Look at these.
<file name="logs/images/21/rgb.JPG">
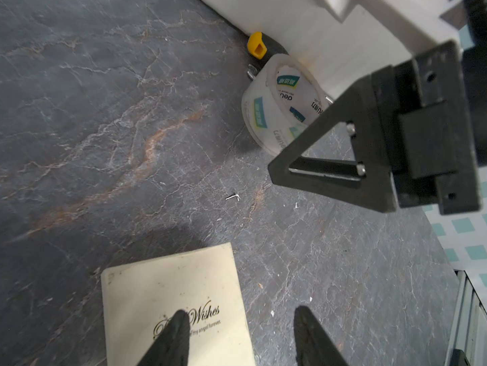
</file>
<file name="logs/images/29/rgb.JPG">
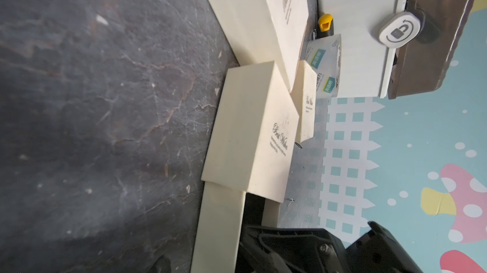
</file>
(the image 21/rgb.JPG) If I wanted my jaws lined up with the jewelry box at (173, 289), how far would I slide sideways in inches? left by 1.5
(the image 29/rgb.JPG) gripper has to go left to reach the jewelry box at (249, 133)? no
